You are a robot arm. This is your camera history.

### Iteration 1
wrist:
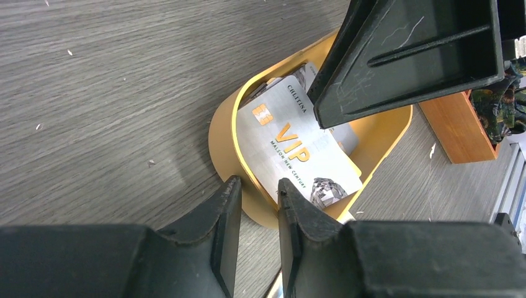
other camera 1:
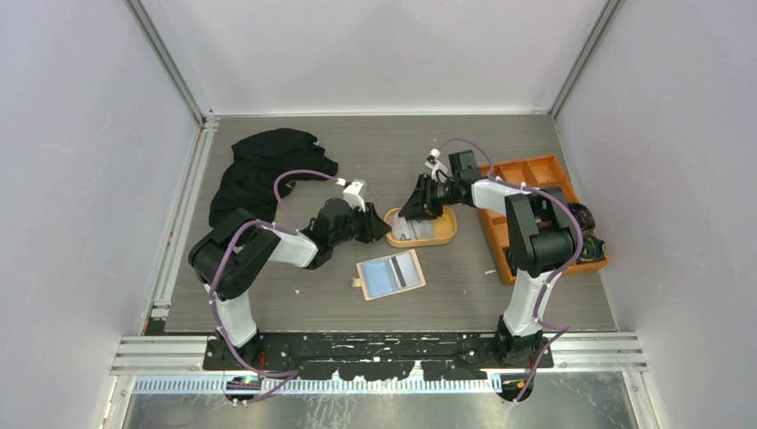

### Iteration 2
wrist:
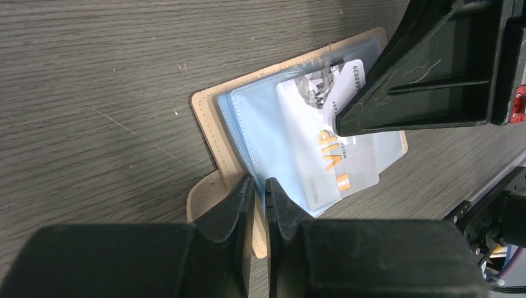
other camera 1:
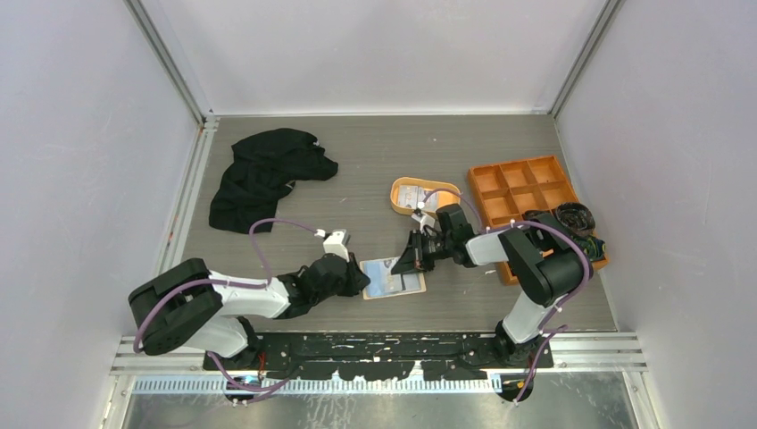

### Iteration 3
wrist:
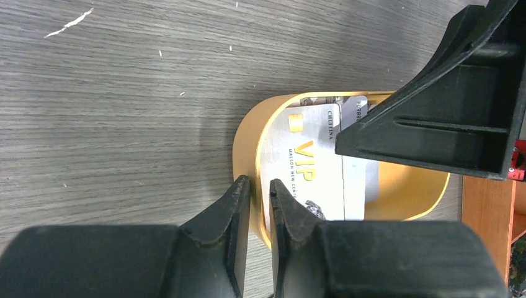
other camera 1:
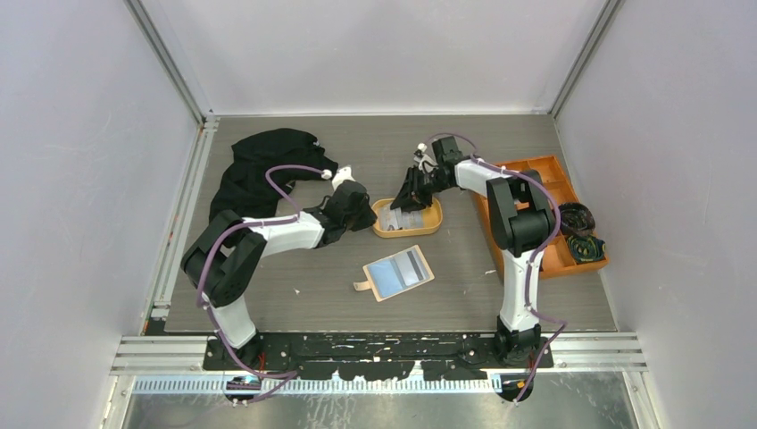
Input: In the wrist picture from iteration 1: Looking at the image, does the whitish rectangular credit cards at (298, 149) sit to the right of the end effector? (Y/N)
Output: Y
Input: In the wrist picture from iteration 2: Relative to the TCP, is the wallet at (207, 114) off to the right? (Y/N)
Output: N
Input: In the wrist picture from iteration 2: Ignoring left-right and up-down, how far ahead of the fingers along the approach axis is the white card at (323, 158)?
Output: 1 inch along the approach axis.
